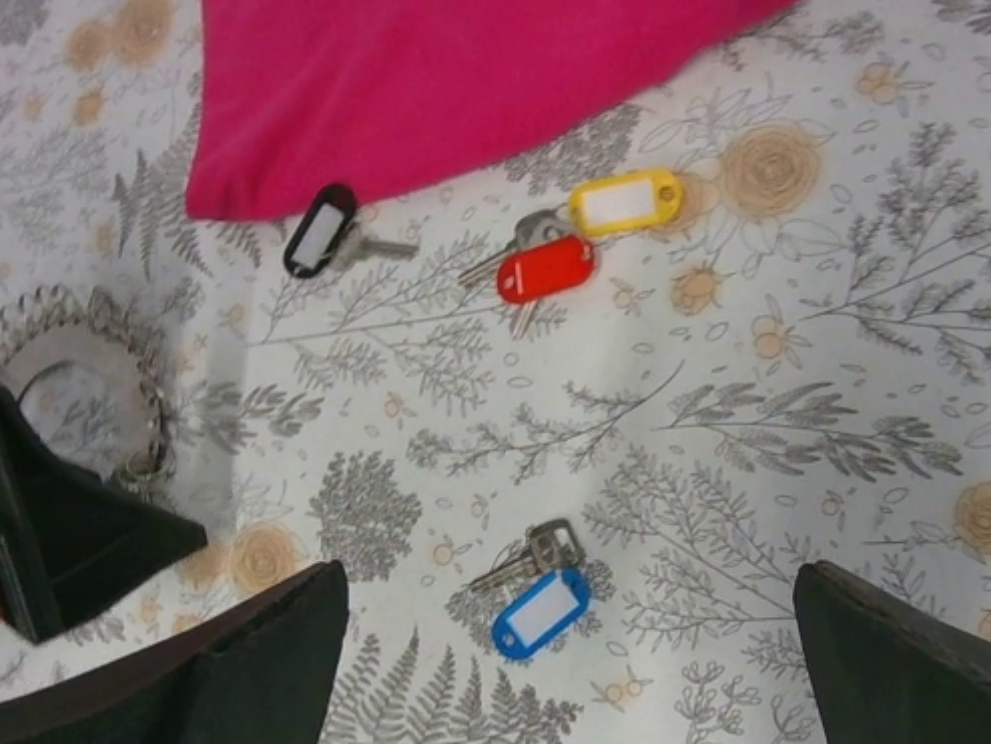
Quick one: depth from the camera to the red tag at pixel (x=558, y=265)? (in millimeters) 328 mm.
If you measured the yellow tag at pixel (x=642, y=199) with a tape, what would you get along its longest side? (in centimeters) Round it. 5 cm.
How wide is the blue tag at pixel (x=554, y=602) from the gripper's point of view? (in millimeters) 22 mm.
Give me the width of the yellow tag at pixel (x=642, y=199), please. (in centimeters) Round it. 2 cm.
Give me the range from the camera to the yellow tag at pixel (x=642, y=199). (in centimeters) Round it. 32 cm.
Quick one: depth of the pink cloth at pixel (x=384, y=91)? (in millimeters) 360 mm.
